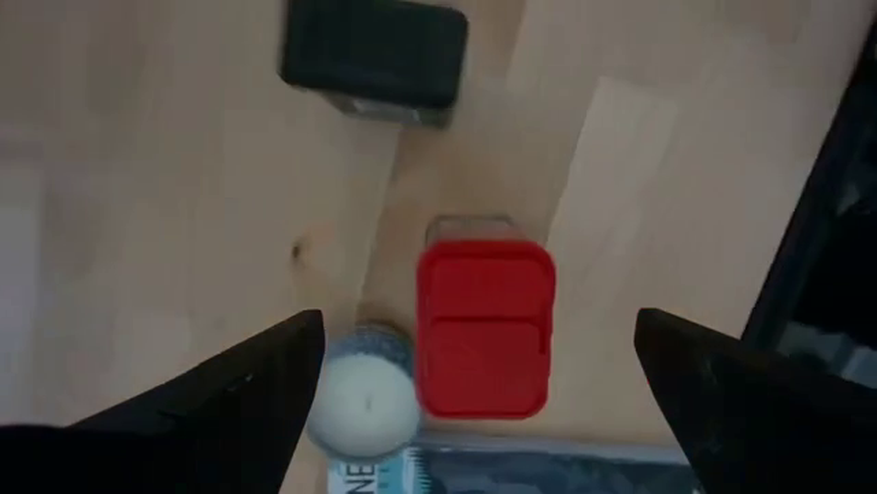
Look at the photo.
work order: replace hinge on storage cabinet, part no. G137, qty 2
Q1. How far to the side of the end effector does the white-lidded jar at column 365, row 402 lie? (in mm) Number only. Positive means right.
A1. -46

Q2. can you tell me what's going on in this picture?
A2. a gripper's two black fingers are over a light wooden surface with a few small lidded containers on it.

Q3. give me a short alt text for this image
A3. gripper above small containers on wood

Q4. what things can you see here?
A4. a red-lidded container, a dark-lidded container, a round jar with a white lid, a flat item with some lettering, a black-edged object at the right and two black gripper fingers.

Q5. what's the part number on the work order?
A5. the part number is G137.

